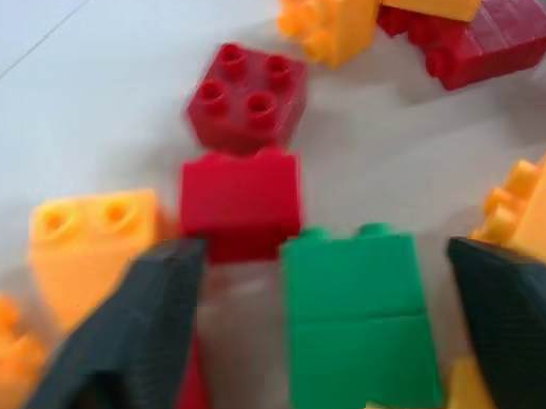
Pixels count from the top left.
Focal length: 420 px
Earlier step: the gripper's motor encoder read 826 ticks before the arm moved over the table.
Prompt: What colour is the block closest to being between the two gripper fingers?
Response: It is green.

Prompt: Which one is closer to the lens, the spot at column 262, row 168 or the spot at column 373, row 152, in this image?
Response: The spot at column 262, row 168

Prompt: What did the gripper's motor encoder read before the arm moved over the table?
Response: The encoder read 826 ticks.

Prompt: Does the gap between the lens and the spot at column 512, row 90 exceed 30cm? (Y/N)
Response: N

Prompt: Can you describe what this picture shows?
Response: Two dark gripper fingers reach over red, orange and green toy building blocks scattered on a pale surface.

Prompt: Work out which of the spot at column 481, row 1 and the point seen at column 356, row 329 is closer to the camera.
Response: The point seen at column 356, row 329

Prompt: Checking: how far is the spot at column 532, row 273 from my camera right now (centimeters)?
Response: ~6.8cm

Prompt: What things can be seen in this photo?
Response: Toy building blocks, dark gripper fingers, pale surface

